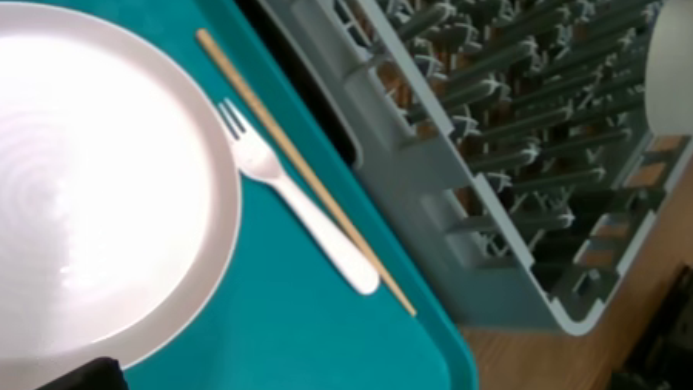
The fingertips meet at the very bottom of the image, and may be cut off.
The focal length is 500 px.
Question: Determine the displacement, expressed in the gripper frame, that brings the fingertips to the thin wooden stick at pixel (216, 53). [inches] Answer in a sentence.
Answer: Your fingertips get to the thin wooden stick at pixel (216, 53) if you move the hand 3.5 in left, 0.9 in up and 9.5 in forward.

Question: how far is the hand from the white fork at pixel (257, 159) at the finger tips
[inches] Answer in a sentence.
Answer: Right now, the white fork at pixel (257, 159) is 9.1 in from the gripper tips.

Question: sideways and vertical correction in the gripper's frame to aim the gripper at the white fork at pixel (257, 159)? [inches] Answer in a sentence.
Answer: The alignment correction needed for the white fork at pixel (257, 159) in the gripper's own frame is 2.6 in left and 1.4 in down.

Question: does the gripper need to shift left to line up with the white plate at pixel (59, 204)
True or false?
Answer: True.

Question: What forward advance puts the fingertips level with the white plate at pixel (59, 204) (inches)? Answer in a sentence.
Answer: Counting only the direction the gripper points, the white plate at pixel (59, 204) is ahead of the jaw tips by 6.2 in.

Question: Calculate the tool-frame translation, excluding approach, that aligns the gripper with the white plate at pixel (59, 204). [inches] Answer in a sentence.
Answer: Aligning the claw with the white plate at pixel (59, 204) in the end effector's frame takes 6.1 in left and 1.5 in down.

